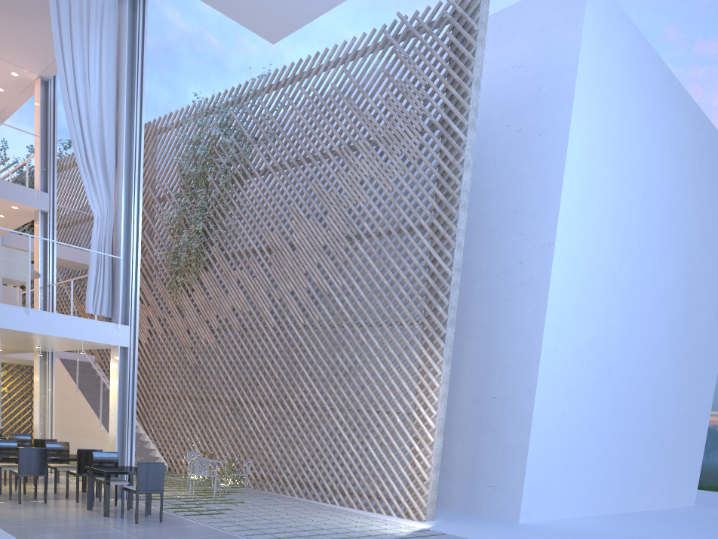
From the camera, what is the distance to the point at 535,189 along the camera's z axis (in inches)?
246

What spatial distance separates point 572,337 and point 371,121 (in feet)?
8.69

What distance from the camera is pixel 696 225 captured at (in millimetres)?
8349

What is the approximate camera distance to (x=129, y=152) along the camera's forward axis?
5478mm

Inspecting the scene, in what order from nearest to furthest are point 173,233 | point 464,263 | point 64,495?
point 64,495
point 464,263
point 173,233

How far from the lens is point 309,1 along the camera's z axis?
5.95 meters

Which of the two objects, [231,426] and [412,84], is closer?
[412,84]

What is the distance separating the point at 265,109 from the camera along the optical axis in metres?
7.26

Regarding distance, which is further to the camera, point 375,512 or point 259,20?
point 259,20

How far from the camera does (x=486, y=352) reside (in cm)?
615

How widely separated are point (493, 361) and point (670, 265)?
3.03 m

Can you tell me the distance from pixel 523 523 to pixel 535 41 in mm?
4247

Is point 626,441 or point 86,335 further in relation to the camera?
point 626,441

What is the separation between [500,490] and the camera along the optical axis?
18.4 ft

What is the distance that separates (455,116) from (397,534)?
3.39m

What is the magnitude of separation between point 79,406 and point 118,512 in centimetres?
401

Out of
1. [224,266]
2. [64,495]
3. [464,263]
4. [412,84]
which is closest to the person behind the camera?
[64,495]

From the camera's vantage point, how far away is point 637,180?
7138 mm

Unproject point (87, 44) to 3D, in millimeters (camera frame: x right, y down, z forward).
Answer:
(-1975, -1509, 5470)

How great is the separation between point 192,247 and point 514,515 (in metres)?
4.59

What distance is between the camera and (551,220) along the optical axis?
6.04m

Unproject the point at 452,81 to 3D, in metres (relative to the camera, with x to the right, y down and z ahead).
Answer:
(0.74, -1.38, 5.93)

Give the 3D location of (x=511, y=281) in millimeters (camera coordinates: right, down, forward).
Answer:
(1412, 122, 6167)
